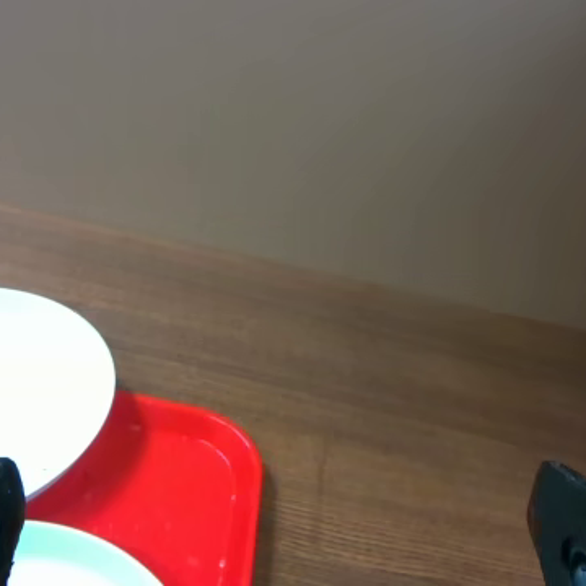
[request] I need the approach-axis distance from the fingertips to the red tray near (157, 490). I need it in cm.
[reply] about 15.8 centimeters
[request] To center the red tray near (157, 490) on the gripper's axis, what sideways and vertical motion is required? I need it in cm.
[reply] left 7.1 centimeters, down 16.2 centimeters
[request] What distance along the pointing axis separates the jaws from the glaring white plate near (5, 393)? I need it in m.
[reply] about 0.199 meters
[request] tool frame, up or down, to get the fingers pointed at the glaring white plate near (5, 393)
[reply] down
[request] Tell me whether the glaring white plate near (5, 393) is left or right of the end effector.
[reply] left
